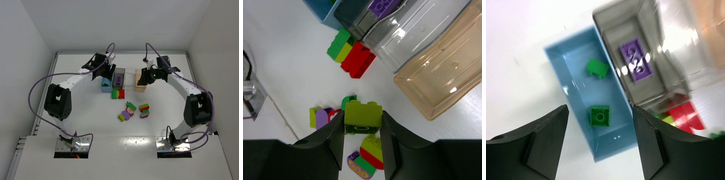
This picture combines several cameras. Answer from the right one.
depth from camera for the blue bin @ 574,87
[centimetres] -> The camera sees the blue bin @ 574,87 at a depth of 25.8 cm.
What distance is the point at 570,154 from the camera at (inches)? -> The point at 570,154 appears at a camera distance of 11.1 in.
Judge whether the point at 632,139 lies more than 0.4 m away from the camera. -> No
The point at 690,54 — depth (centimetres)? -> Along the camera's viewing axis, the point at 690,54 is 25.9 cm out.
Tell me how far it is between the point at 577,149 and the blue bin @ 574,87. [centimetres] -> The estimated distance from the blue bin @ 574,87 to the point at 577,149 is 11.6 cm.
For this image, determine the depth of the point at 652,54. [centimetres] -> The depth of the point at 652,54 is 26.1 cm.
